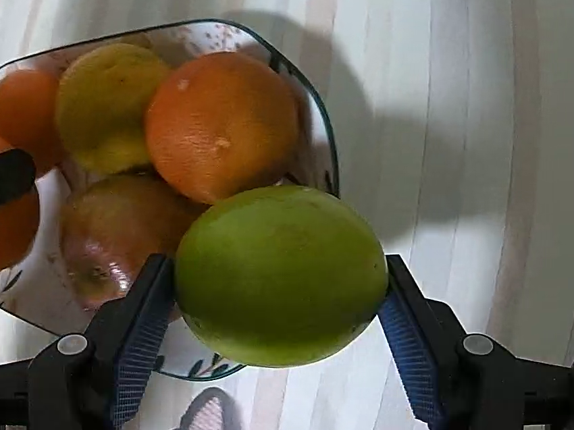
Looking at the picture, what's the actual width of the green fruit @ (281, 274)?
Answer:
Looks like 2.1 inches.
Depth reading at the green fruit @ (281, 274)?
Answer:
Looks like 3.6 inches.
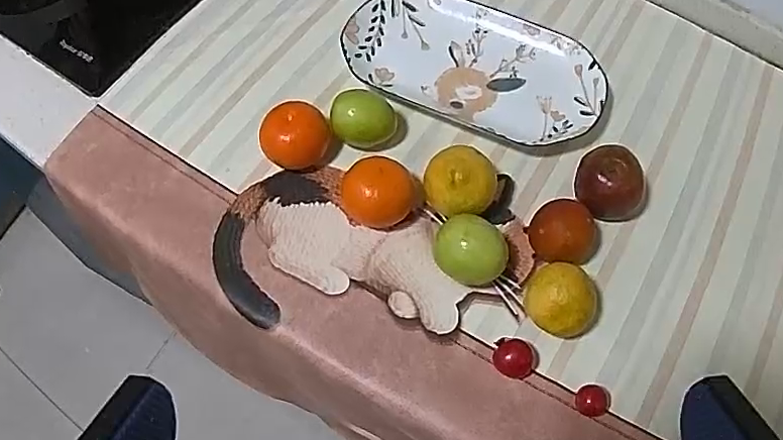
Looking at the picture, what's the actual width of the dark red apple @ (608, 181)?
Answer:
Looks like 2.5 inches.
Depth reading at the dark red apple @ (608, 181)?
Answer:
Looks like 20.3 inches.
